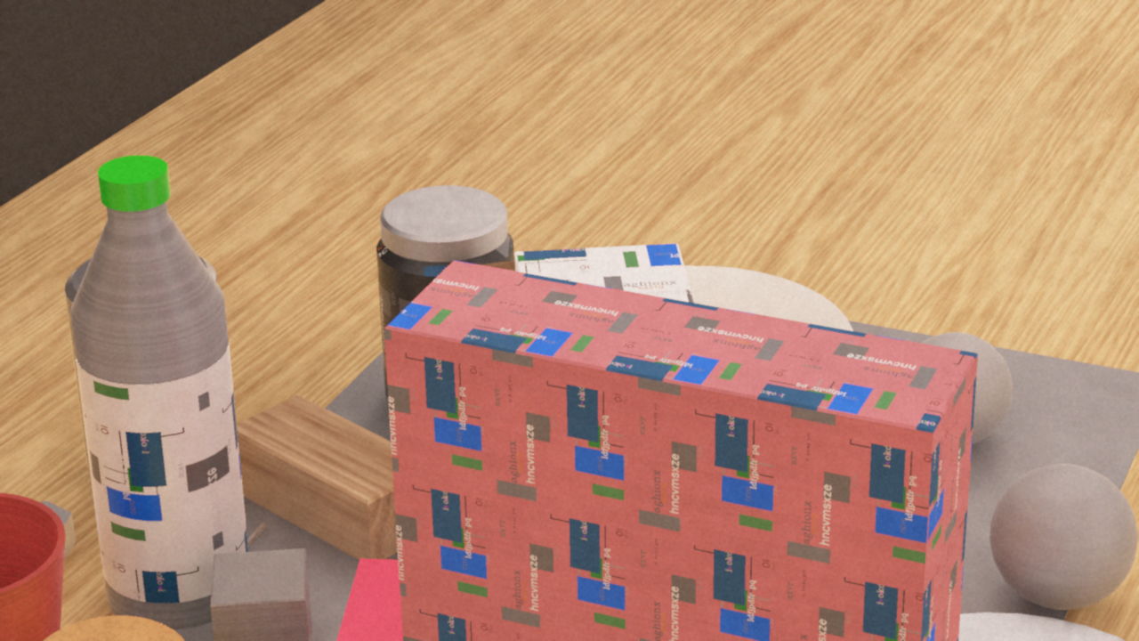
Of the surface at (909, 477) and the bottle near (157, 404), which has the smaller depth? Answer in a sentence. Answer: The surface at (909, 477) is nearer the lens.
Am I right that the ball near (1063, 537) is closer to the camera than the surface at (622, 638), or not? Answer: no
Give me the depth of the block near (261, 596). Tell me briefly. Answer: Around 108.9 cm.
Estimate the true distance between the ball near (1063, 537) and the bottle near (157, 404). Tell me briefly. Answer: Close to 40.6 cm.
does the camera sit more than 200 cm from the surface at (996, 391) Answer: no
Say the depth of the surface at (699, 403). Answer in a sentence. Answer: It's roughly 77.6 cm from the lens.
